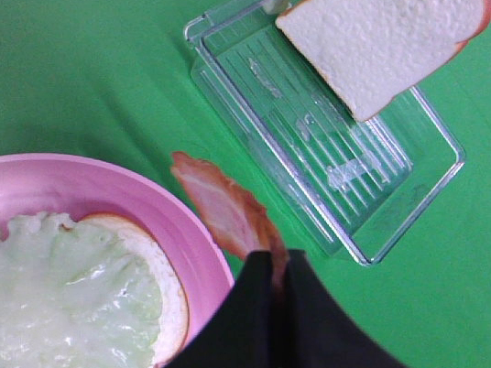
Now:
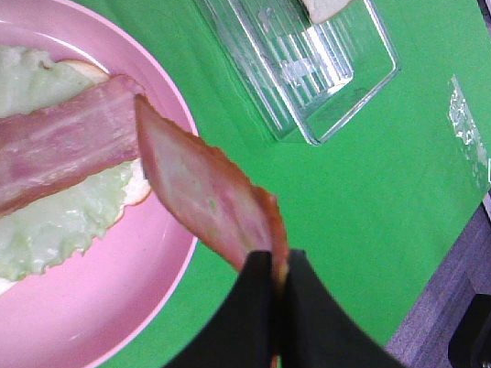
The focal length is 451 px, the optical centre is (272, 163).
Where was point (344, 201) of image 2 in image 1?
[420, 315]
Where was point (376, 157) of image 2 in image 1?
[455, 256]
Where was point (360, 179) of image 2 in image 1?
[437, 285]
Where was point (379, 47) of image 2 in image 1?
[437, 136]
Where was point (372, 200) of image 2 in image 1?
[456, 309]
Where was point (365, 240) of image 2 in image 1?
[452, 359]
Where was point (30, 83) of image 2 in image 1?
[51, 249]
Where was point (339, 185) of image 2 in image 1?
[411, 296]
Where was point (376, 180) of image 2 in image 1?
[458, 284]
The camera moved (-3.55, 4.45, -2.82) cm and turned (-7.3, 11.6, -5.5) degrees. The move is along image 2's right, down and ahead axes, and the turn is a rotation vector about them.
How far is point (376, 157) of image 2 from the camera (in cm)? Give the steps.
Same point in image 1: (455, 256)
Lens distortion: small
Without the rotation = (455, 256) rotated by (7.3, -11.6, 5.5) degrees = (347, 205)
Shift in y = 205 − 157 = 48 px
Pixels from centre = 205 − 163 = 42 px
Depth = (focal length × move down − pixels from centre × move ahead) / shift = (451 × 4.45 − 42 × (-2.82)) / 48 = (2006.95 − (-118.44)) / 48 = 2125.39 / 48 = 44.3 cm
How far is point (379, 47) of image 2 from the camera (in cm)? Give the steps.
Same point in image 1: (437, 136)
Lens distortion: small
Without the rotation = (437, 136) rotated by (7.3, -11.6, 5.5) degrees = (345, 92)
Shift in y = 92 − 47 = 45 px
Pixels from centre = 92 − 163 = -71 px
Depth = (focal length × move down − pixels from centre × move ahead) / shift = (451 × 4.45 − (-71) × (-2.82)) / 45 = (2006.95 − 200.22) / 45 = 1806.73 / 45 = 40.1 cm
